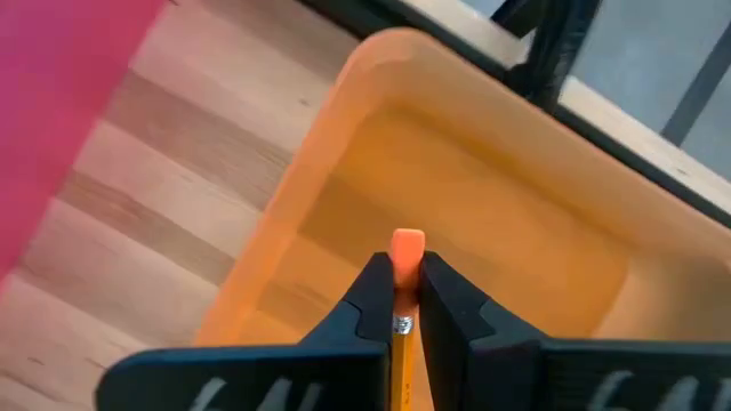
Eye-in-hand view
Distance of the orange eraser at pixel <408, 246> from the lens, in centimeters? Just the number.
9.9
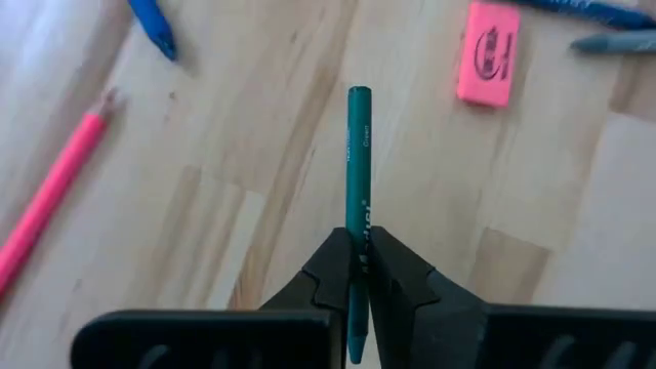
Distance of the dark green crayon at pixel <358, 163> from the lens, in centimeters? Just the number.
9.7
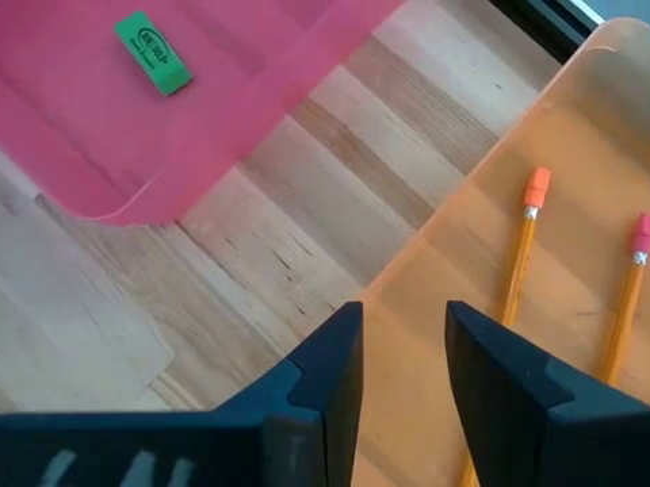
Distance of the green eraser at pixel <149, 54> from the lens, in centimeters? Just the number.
25.9
